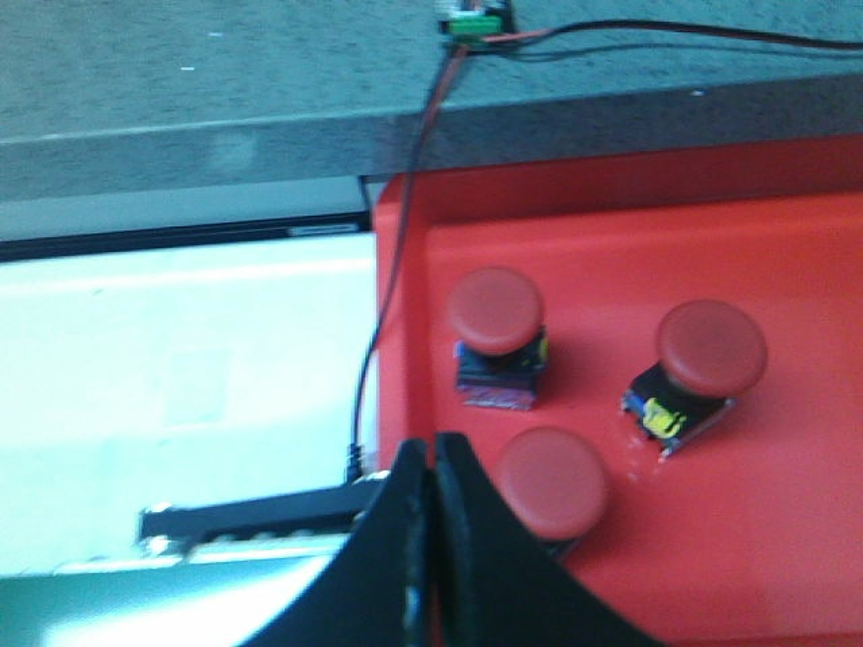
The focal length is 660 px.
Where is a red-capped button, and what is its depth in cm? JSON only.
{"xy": [711, 347], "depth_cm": 23.8}
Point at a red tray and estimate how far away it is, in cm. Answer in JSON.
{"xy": [730, 542], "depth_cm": 27.5}
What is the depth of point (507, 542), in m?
0.079
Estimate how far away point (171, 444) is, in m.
0.322
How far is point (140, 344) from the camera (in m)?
0.353
